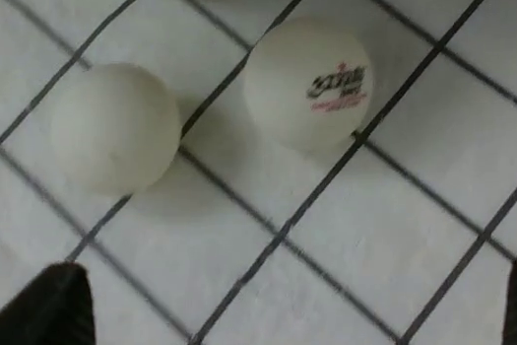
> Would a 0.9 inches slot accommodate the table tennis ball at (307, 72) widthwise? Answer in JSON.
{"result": false}
